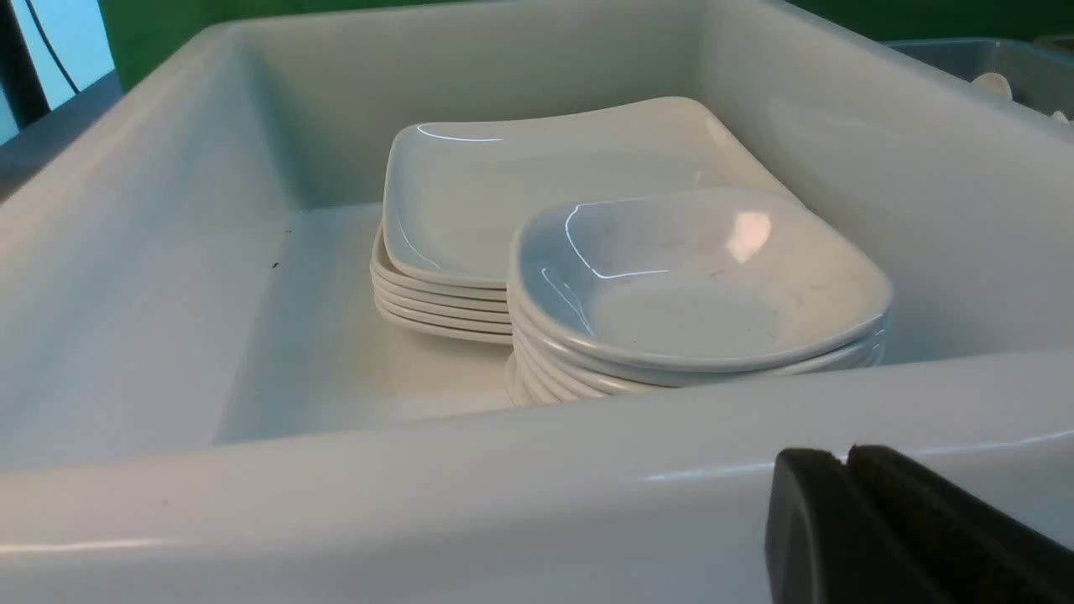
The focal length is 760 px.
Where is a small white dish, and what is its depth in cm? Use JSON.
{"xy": [706, 282], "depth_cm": 29.4}
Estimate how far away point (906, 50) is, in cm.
62.3
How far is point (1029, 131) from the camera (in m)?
0.301
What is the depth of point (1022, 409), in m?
0.158
